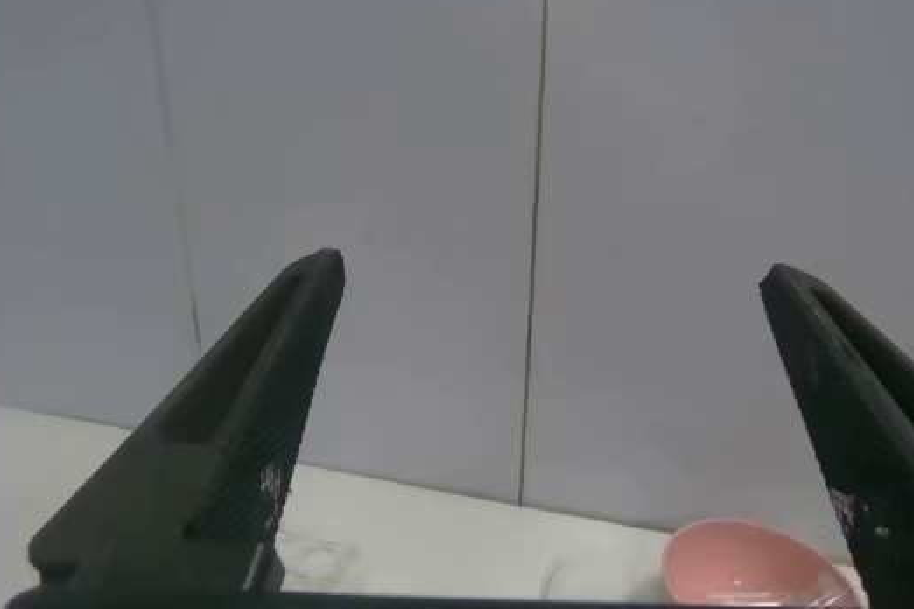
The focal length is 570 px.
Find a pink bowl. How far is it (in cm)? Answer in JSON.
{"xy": [748, 571], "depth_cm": 51.0}
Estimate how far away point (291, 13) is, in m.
0.524
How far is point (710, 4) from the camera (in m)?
0.443
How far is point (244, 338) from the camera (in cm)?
9.2
